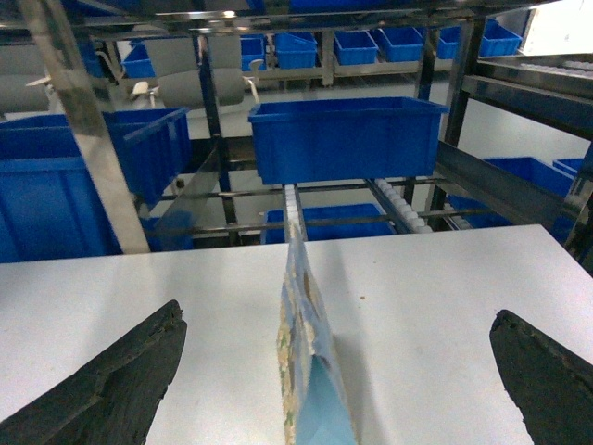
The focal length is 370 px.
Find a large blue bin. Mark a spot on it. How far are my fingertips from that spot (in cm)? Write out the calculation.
Where the fingertips would meet: pixel (337, 314), depth ≈ 10.1 cm
Large blue bin: pixel (289, 147), depth ≈ 89.6 cm
Forward = object depth − fingertip depth = 89.6 − 10.1 = 79.5 cm
Right of the fingertips ≈ -4.5 cm
Down from the fingertips ≈ -21.9 cm
Total distance = √(forward² + right² + down²) = √(79.5² + (-4.5)² + (-21.9)²) = 82.6 cm
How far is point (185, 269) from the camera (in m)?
0.481
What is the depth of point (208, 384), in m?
0.352
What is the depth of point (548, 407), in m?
0.081
